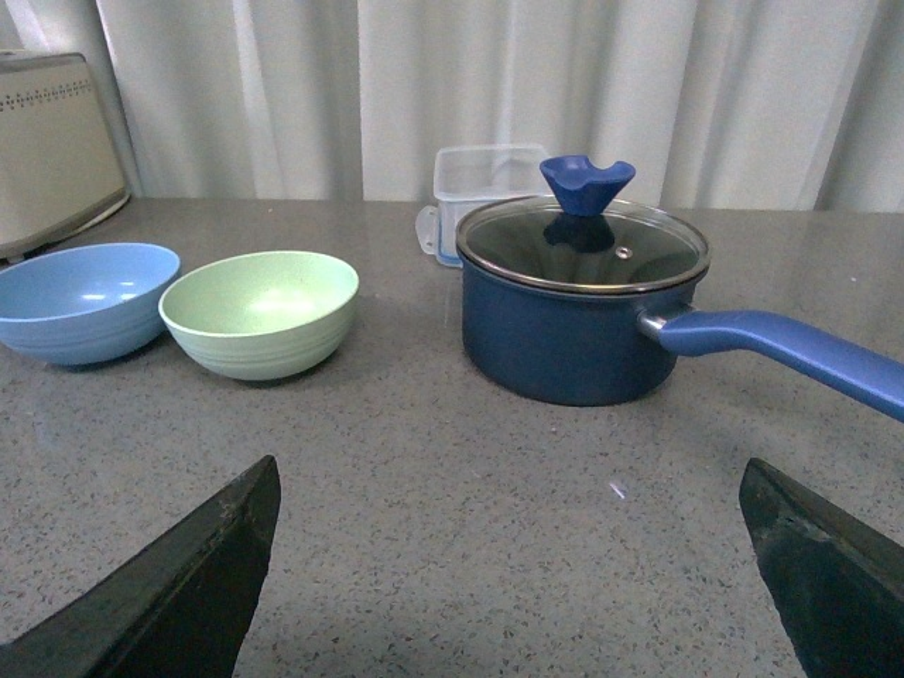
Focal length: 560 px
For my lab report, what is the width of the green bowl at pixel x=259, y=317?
12.3 cm
